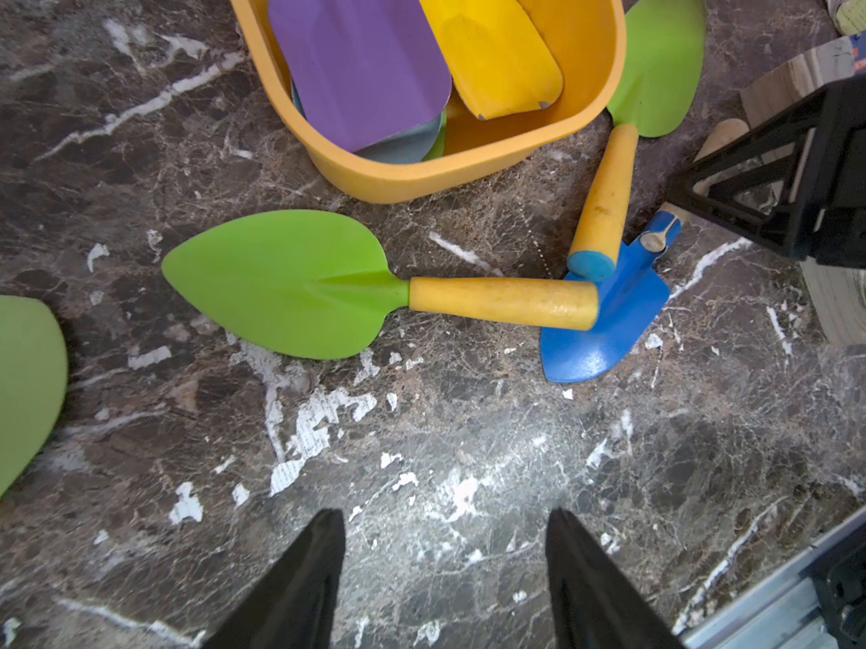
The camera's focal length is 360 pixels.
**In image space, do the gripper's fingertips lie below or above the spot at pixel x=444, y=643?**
Above

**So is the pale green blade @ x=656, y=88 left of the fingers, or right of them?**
Right

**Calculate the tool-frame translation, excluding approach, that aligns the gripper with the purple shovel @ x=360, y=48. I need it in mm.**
Left by 40 mm, up by 120 mm

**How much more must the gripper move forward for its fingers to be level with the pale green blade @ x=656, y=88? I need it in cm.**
22.6 cm

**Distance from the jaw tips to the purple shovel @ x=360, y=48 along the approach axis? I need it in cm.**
15.0 cm

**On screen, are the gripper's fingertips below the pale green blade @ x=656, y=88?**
Yes

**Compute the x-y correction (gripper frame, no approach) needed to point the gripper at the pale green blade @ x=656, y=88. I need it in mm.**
Right by 145 mm, up by 110 mm

